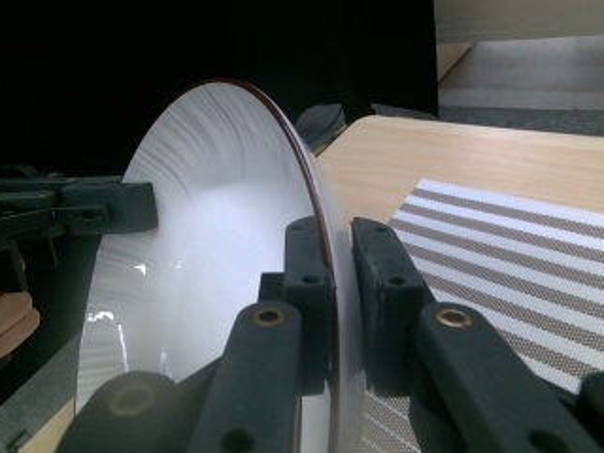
Prompt: Of the two, point (486, 344) and point (116, 267), which is closest to the camera?
Response: That's point (486, 344).

Prompt: I'm wondering how far point (369, 197) is from point (250, 25). (in centimetres)
Response: I get 112.6 centimetres.

Prompt: please estimate depth for point (174, 202)
(in centimetres)
Response: 20.3 centimetres or so.

Prompt: closest to cam between point (563, 195) and point (250, 25)?
Response: Closer: point (563, 195)

